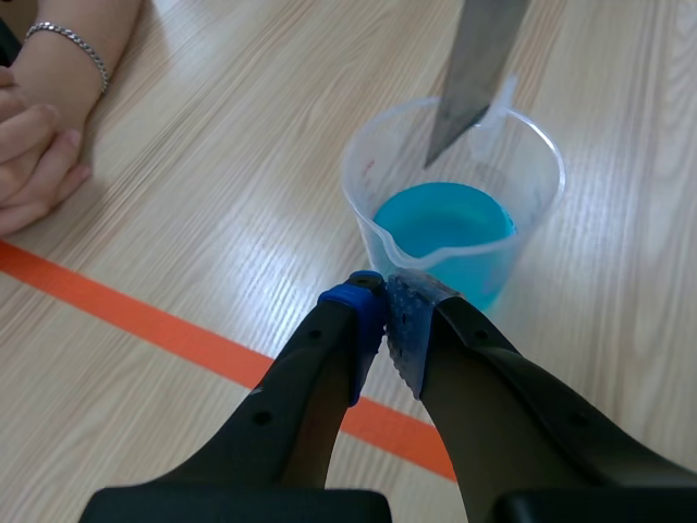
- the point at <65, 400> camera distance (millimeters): 239
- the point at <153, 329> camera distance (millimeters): 257
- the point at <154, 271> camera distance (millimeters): 280
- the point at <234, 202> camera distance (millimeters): 304
